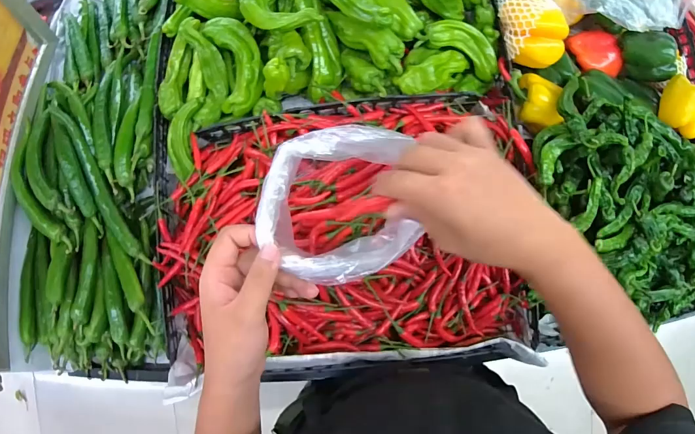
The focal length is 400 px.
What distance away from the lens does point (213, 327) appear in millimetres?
294

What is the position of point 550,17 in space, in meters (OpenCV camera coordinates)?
(0.267, -0.278, 0.450)

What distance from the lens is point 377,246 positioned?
1.203 feet

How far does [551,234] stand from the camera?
26.0cm

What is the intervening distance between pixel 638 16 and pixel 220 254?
651mm

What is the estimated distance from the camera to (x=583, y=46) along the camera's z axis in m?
0.546

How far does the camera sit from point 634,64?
19.97 inches

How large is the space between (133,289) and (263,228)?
0.283 metres

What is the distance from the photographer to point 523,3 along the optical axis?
455 mm

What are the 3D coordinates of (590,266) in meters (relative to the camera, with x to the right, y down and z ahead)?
(0.182, 0.035, 0.261)

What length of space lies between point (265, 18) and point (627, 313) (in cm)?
50.5

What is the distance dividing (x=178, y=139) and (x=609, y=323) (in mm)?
523

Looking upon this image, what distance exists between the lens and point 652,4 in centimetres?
45.9

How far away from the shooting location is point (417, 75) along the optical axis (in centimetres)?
48.3

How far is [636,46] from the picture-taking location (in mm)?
494

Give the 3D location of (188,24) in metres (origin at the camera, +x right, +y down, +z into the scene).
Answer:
(-0.227, -0.270, 0.488)

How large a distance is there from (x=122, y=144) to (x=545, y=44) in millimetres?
597

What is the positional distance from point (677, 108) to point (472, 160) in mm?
475
